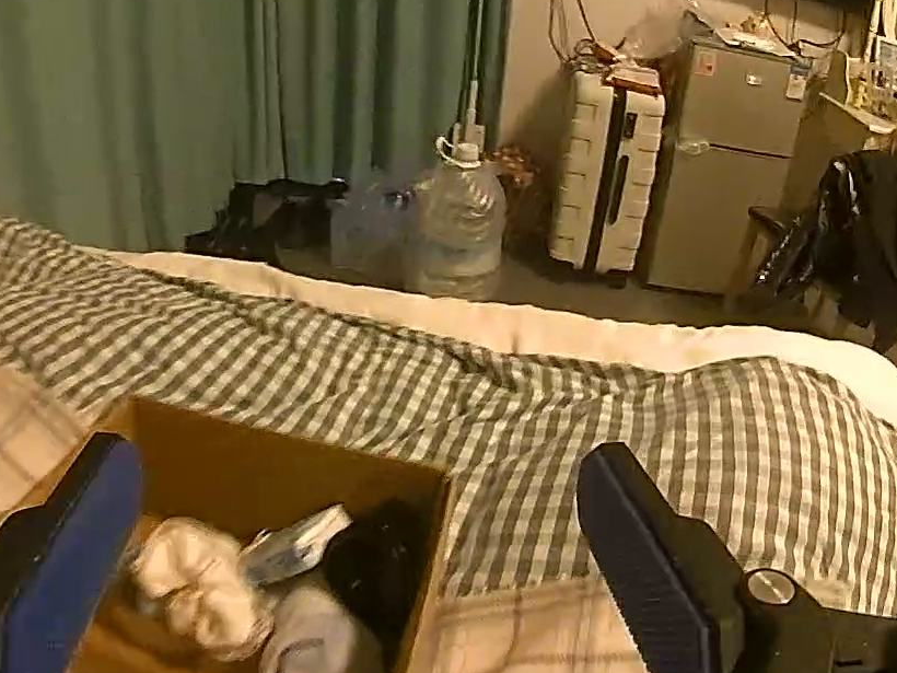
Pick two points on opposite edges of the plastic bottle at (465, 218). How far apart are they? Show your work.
Real size ≈ 24.3 cm
Edge pixels: (416, 213), (503, 223)
Size in pixels = √((503 - 416)² + (223 - 213)²) = 88 px
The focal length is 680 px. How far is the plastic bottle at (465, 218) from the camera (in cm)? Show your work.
Distance = focal length × real size / size in pixels = 680 × 24.3 / 88 = 187.8 cm
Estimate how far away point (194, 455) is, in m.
0.43
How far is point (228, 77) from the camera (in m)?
2.23
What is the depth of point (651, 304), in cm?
195.2
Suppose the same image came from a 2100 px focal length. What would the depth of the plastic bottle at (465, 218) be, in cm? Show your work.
Distance = focal length × real size / size in pixels = 2100 × 24.3 / 88 = 579.9 cm
